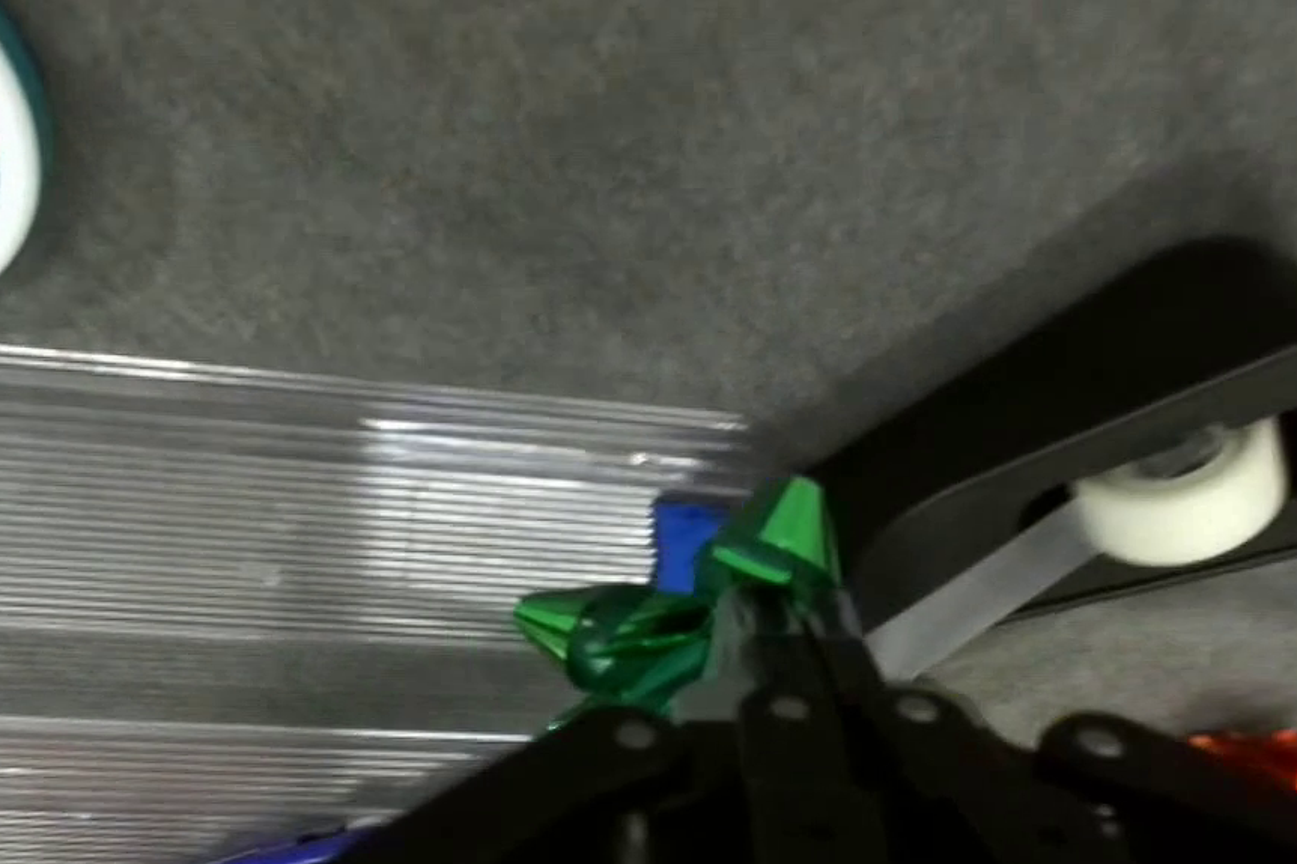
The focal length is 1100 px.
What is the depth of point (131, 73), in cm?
22.0
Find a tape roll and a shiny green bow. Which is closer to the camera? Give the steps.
Tape roll: pixel (1169, 512), depth ≈ 24.8 cm
Shiny green bow: pixel (628, 632), depth ≈ 18.3 cm
Comparison: 18.3 < 24.8
Closer to the camera: shiny green bow
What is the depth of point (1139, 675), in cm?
36.5
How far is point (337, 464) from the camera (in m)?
0.28
